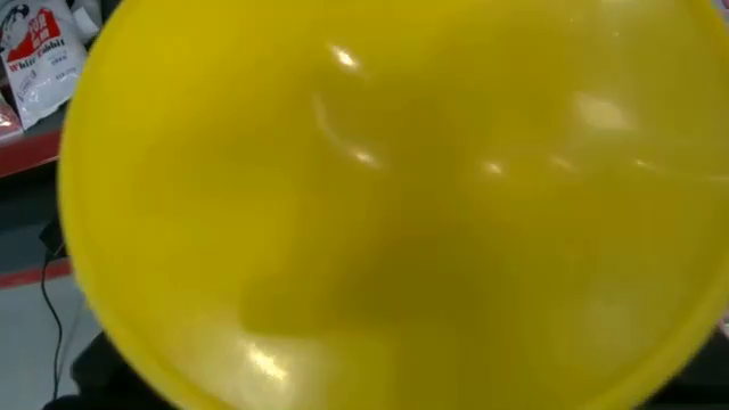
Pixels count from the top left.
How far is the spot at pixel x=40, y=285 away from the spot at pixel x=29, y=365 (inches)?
roughly 8.7 in
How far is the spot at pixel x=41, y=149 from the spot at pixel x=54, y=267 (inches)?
roughly 25.0 in
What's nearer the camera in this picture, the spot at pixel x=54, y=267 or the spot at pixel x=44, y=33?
the spot at pixel x=44, y=33
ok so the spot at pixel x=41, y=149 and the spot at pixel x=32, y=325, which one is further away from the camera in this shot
the spot at pixel x=32, y=325
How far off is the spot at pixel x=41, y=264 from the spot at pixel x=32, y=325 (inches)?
roughly 8.3 in
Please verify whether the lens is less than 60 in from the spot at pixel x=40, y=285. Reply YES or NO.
YES
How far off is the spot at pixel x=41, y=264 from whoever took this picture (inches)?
roughly 38.3 in
